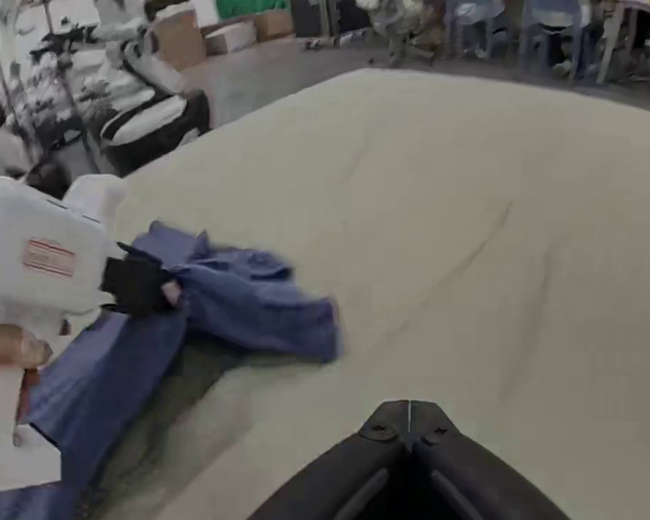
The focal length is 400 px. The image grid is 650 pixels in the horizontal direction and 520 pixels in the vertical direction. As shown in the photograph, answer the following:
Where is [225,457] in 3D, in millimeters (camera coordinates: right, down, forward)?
(-98, 181, 342)

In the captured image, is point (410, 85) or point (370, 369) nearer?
point (370, 369)

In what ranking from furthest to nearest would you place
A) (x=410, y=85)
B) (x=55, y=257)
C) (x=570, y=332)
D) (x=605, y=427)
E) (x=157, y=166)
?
(x=410, y=85), (x=157, y=166), (x=570, y=332), (x=605, y=427), (x=55, y=257)

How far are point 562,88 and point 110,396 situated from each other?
3189 millimetres

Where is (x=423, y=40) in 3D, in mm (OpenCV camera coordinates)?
(923, -2243, 3582)

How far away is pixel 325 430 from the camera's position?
13.59 inches

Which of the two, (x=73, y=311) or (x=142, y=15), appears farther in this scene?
(x=142, y=15)

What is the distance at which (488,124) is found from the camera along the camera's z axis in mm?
803

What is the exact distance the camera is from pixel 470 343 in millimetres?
380

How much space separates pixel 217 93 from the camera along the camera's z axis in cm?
387.7

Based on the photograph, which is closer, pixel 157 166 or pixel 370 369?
pixel 370 369

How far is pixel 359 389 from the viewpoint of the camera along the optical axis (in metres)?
0.370

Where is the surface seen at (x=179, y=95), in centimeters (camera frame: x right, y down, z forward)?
(-95.7, -100.7, 232.4)

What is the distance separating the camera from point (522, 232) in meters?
0.492

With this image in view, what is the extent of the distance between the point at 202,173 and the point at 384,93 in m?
0.592

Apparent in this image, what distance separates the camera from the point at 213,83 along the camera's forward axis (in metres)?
4.458

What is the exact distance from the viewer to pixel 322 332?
0.396 metres

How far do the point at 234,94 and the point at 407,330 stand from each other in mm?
3769

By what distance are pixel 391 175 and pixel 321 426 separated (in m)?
0.463

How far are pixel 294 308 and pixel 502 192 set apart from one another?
1.281 ft

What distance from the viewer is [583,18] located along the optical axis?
2011 millimetres

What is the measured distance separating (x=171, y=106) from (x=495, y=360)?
241.5 centimetres

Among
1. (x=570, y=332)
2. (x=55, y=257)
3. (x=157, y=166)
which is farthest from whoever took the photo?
(x=157, y=166)
